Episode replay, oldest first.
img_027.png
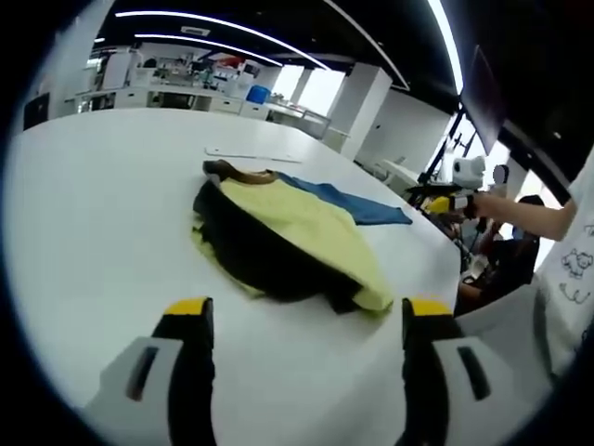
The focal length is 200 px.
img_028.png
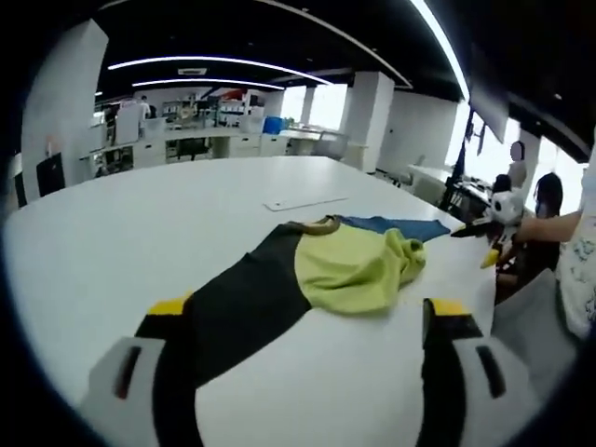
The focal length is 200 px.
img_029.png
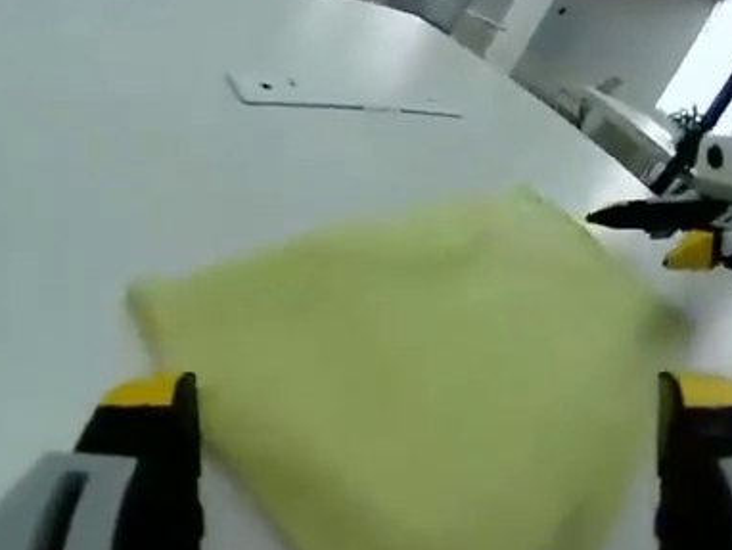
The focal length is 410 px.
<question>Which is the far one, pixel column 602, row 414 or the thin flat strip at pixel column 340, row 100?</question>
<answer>the thin flat strip at pixel column 340, row 100</answer>
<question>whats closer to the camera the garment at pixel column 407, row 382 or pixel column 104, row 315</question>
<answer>pixel column 104, row 315</answer>
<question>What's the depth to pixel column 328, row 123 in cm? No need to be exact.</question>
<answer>33 cm</answer>
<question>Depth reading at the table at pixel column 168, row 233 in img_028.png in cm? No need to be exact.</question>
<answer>34 cm</answer>
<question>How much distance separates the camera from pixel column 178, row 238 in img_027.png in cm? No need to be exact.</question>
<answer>19 cm</answer>
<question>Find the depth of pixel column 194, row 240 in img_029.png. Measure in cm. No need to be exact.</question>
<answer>19 cm</answer>
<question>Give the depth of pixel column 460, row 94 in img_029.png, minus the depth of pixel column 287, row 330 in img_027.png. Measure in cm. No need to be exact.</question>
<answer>38 cm</answer>
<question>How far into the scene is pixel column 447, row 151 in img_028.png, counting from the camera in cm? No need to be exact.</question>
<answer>371 cm</answer>
